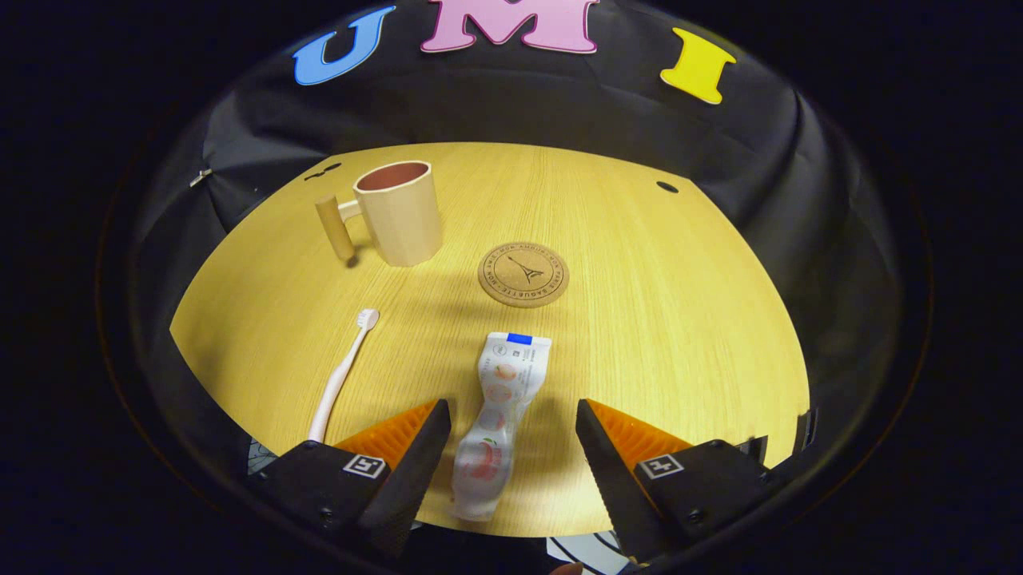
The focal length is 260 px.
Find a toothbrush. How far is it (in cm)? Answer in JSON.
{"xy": [368, 316], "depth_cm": 19.9}
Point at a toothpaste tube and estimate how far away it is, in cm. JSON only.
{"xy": [513, 360], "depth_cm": 17.3}
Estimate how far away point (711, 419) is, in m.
0.15
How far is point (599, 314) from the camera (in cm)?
22.2
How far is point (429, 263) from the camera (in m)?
0.26
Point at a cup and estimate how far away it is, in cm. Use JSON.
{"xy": [396, 196], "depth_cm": 18.7}
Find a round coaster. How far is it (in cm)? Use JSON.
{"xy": [523, 272], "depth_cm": 25.2}
